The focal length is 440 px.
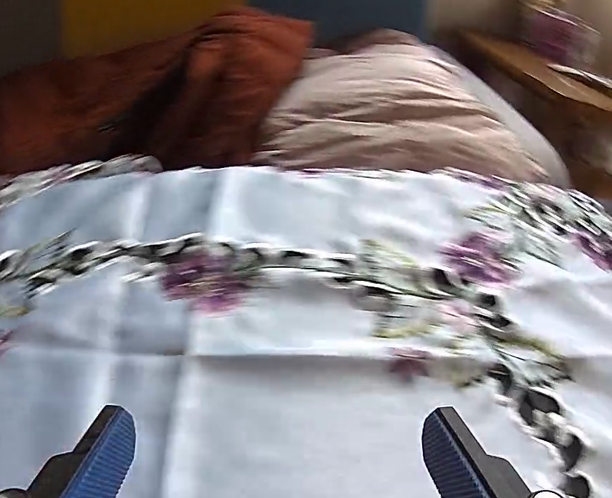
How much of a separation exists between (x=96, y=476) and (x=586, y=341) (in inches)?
12.76

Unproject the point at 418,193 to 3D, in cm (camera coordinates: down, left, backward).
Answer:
(-5.2, -10.4, -39.5)

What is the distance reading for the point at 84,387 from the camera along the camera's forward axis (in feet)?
0.72

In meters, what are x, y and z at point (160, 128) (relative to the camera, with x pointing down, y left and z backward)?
(-0.165, 0.193, -0.555)

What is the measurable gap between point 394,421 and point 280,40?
57.9cm

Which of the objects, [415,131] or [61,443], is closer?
[61,443]

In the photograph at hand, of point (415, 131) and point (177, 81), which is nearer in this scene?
point (415, 131)

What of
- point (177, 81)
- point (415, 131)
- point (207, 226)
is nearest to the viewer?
point (207, 226)

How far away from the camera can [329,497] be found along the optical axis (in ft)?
0.62

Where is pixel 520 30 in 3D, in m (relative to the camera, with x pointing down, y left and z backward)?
(-0.654, -0.634, -1.068)

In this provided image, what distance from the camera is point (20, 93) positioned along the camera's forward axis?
0.62m

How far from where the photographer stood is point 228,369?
0.791 feet

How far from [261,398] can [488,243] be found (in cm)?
23.5

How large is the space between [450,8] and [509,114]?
0.63 metres

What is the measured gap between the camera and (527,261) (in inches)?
13.31

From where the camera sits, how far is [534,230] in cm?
37.5

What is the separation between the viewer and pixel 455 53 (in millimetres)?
1060

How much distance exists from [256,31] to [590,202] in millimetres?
512

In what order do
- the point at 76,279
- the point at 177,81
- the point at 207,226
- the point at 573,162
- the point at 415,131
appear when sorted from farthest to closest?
1. the point at 573,162
2. the point at 177,81
3. the point at 415,131
4. the point at 207,226
5. the point at 76,279

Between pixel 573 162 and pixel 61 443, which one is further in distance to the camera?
pixel 573 162

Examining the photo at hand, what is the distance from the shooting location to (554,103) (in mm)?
706

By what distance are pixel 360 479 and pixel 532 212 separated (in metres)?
0.32

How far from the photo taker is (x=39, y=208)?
1.135ft
